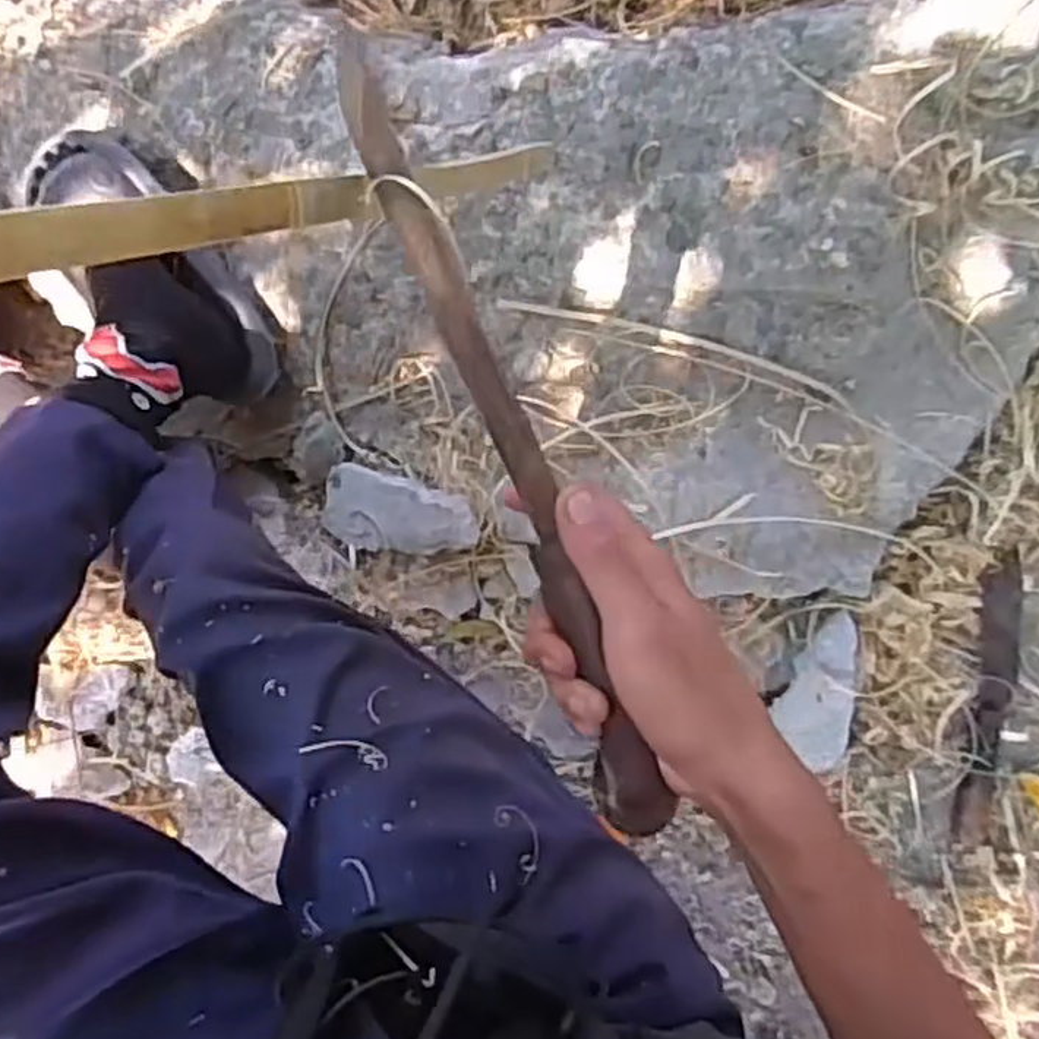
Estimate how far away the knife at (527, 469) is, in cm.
43.6
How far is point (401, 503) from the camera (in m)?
0.819
